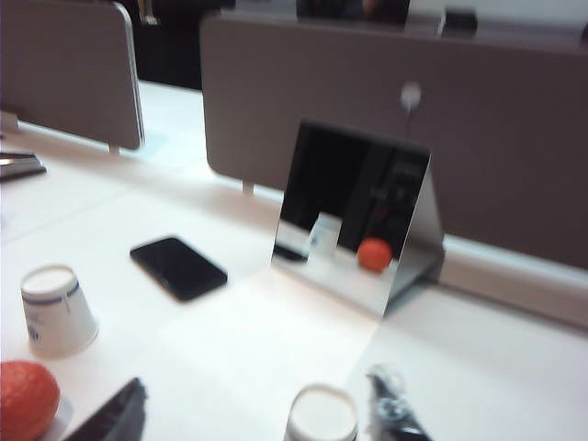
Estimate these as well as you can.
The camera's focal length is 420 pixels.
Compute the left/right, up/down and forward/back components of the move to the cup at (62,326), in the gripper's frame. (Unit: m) Left 0.255 metres, down 0.257 metres, forward 0.261 metres
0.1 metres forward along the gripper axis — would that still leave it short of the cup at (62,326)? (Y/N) Y
